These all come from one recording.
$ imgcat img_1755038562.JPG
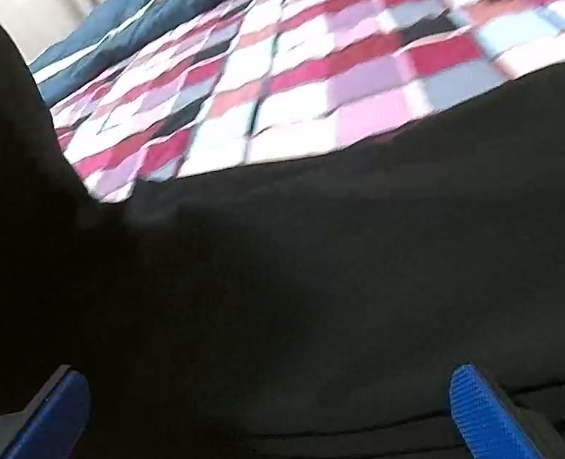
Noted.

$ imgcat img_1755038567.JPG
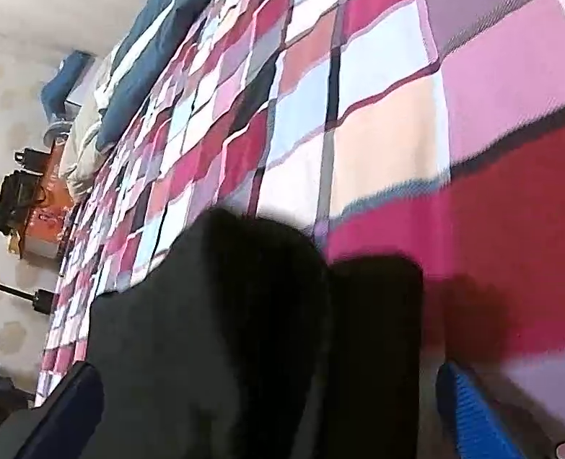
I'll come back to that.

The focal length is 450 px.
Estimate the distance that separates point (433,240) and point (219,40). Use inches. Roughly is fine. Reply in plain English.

The direct distance between point (433,240) and point (219,40) works out to 19 inches.

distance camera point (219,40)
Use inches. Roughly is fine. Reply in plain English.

Along the camera's viewing axis, point (219,40) is 22 inches out.

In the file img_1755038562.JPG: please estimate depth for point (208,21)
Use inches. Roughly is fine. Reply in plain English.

The distance between the lens and point (208,21) is 30 inches.

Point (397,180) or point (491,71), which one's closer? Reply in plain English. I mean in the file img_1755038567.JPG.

For point (491,71) versus point (397,180), closer to the camera is point (491,71).

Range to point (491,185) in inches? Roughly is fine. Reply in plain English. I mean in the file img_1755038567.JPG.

Along the camera's viewing axis, point (491,185) is 5 inches out.

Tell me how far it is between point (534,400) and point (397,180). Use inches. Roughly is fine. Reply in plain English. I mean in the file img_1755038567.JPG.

A straight line from point (534,400) to point (397,180) would be 4 inches long.

